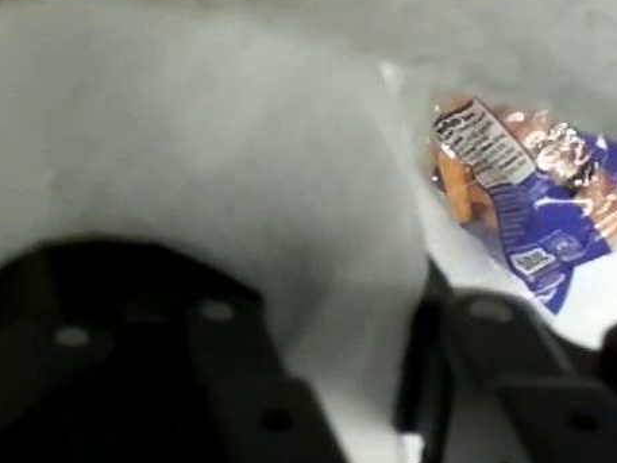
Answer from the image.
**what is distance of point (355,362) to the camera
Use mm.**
147 millimetres

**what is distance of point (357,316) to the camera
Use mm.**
144 millimetres

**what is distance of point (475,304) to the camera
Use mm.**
147 millimetres

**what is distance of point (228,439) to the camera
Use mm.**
96 millimetres

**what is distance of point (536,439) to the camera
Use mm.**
107 millimetres

